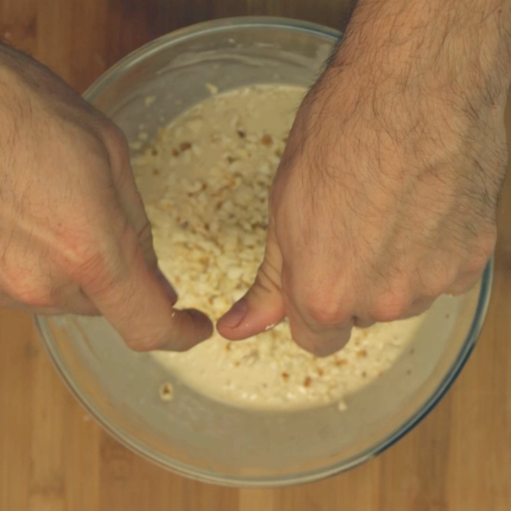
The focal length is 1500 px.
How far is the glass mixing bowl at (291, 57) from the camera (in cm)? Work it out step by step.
Edge pixels: (264, 17), (264, 485)
Real size ≈ 22.0 cm
Size in pixels = 485 − 17 = 468 px
Distance = focal length × real size / size in pixels = 1500 × 22.0 / 468 = 70.5 cm
